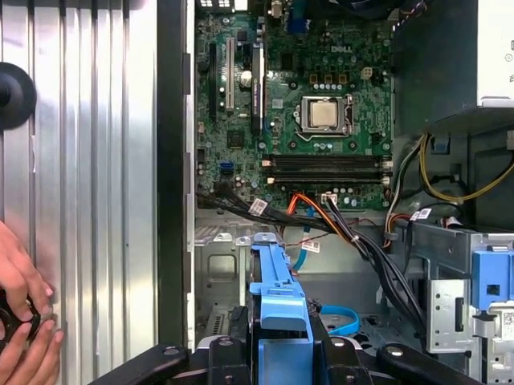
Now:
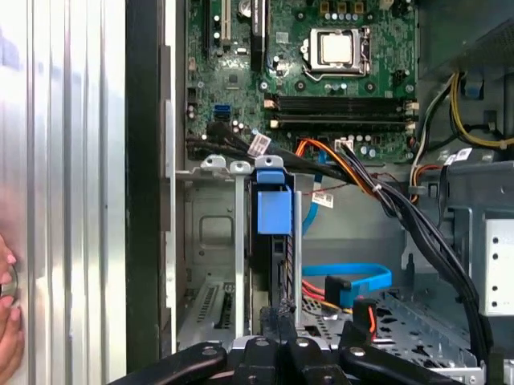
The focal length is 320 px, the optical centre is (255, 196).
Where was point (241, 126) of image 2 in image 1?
[243, 181]
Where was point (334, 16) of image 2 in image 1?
[322, 86]
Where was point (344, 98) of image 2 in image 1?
[330, 156]
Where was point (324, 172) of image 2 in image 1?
[311, 225]
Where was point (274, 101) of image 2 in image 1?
[270, 161]
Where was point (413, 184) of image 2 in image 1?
[387, 230]
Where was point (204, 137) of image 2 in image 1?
[211, 191]
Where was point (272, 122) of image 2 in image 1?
[269, 179]
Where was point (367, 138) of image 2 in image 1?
[349, 190]
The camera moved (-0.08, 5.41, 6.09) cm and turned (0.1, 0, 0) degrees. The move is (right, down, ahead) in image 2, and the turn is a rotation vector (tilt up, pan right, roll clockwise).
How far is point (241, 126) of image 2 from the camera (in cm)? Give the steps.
Same point in image 1: (243, 181)
Lens distortion: small
Corrected for the turn = (243, 181) rotated by (-0.1, 0, 0) degrees = (243, 182)
Shift in y = 182 - 126 = 56 px
Pixels from centre = 182 - 196 = -14 px
Depth = (focal length × move down - pixels from centre × move ahead) / shift = (320 × 5.41 - (-14) × 6.09) / 56 = (1731.2 - (-85.26)) / 56 = 1816.46 / 56 = 32.4 cm
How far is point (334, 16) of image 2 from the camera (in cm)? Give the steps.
Same point in image 1: (322, 86)
Lens distortion: small
Corrected for the turn = (322, 86) rotated by (-0.1, 0, 0) degrees = (322, 87)
Shift in y = 87 - 16 = 71 px
Pixels from centre = 87 - 196 = -109 px
Depth = (focal length × move down - pixels from centre × move ahead) / shift = (320 × 5.41 - (-109) × 6.09) / 71 = (1731.2 - (-663.81)) / 71 = 2395.01 / 71 = 33.7 cm
